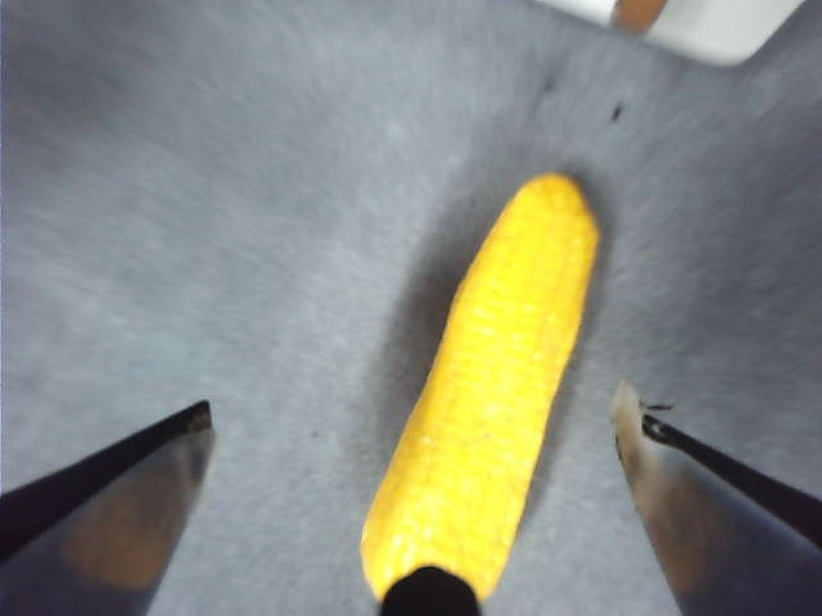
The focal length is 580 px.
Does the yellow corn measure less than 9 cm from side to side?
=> yes
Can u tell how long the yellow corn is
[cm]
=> roughly 11.7 cm
